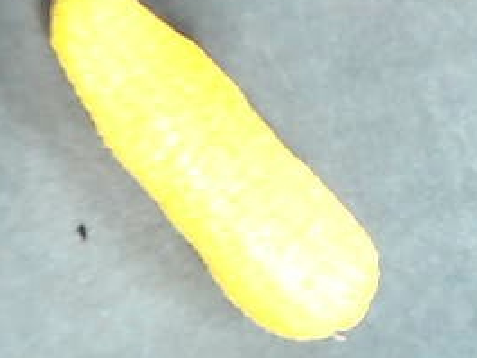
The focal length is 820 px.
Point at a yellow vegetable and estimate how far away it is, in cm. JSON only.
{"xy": [287, 252], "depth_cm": 23.2}
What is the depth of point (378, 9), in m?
0.313
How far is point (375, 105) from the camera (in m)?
0.304
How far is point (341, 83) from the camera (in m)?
0.300
